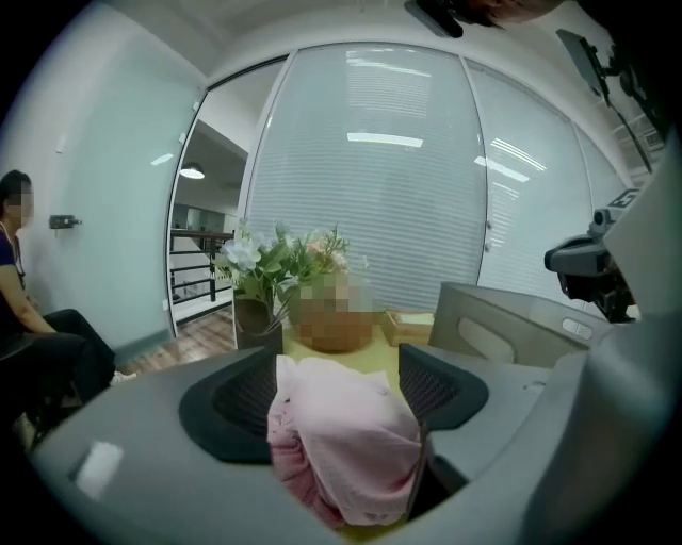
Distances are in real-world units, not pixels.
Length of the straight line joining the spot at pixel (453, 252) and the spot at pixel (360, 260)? It comes to 0.395 m.
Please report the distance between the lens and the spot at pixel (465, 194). Maybe 0.554 m.
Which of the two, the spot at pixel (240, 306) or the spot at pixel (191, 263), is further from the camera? The more distant is the spot at pixel (191, 263).
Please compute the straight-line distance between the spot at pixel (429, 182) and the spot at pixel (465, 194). Around 0.168 m.
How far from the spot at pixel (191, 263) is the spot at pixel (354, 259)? The distance is about 2.048 m.
